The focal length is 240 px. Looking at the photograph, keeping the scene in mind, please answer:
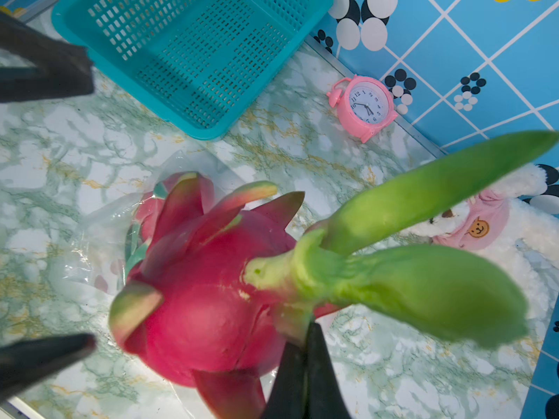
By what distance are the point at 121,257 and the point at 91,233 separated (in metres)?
0.055

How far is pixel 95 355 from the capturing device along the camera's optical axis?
13.72 inches

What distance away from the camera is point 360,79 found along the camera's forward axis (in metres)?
0.445

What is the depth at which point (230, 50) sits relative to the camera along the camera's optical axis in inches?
18.20

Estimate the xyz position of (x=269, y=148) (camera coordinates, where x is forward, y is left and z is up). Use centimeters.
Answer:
(44.3, 1.5, 10.9)

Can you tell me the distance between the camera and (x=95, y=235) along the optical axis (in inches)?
14.69

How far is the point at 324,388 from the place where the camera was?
2.48 inches

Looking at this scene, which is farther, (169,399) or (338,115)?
(338,115)

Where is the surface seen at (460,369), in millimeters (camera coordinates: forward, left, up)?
(427, -345, -285)

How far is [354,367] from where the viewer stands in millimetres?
398

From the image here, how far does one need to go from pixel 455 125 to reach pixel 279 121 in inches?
13.74

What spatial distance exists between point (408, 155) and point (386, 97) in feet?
0.410

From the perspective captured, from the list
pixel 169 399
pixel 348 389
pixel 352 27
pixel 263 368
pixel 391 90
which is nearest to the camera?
pixel 263 368

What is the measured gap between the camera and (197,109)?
432mm

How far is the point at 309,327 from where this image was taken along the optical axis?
88 millimetres

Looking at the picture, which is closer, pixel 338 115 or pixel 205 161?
pixel 205 161

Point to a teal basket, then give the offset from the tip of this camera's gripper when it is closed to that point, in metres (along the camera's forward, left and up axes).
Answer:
[193,54], offset (0.355, 0.168, 0.323)

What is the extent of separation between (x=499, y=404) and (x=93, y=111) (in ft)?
2.903
